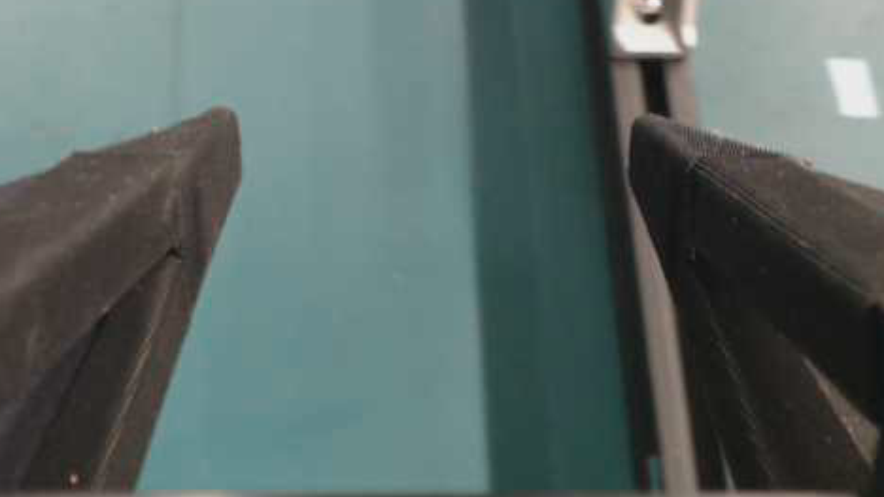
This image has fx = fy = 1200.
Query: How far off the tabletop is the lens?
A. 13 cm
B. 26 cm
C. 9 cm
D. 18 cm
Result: B
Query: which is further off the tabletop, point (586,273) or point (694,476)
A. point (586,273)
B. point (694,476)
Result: B
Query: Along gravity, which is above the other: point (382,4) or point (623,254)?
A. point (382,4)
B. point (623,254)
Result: B
